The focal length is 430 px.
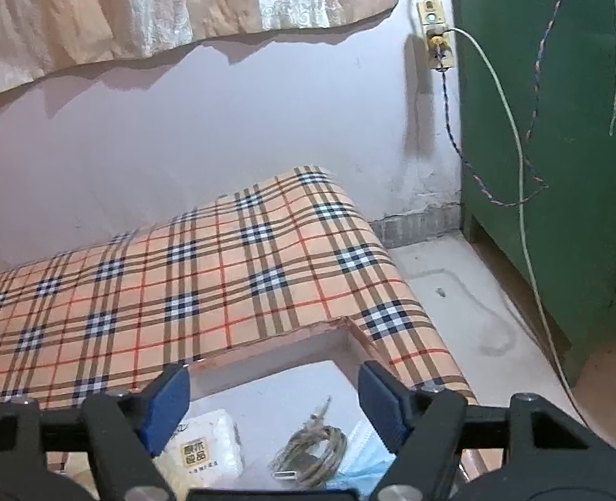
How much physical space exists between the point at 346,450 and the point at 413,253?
0.982 meters

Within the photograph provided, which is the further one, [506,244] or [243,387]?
[506,244]

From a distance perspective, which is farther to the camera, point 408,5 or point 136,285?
point 408,5

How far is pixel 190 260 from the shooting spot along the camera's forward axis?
0.517 metres

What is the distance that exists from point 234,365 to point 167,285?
177 millimetres

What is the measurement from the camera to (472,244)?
116.1 cm

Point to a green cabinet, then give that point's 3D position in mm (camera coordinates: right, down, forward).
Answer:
(591, 121), at (447, -203, 551)

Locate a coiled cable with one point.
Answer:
[312, 453]

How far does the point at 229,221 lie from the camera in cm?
57.9

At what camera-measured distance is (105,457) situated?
6.2 cm

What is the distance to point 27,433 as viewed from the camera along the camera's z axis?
0.064m

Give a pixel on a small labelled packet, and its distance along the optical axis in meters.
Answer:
(207, 447), 0.275 meters

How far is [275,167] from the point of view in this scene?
104.7 centimetres

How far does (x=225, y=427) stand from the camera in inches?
11.46

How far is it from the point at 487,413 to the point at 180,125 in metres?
0.977

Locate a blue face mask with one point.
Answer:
(361,459)

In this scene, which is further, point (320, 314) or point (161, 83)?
point (161, 83)

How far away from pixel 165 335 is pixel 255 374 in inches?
4.78

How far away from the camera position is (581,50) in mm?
515

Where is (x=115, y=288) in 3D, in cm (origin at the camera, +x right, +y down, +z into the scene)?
(-23.3, 4.5, 48.9)

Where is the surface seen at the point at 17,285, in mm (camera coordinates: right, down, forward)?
(-419, 47, 525)

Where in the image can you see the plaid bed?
[96, 302]
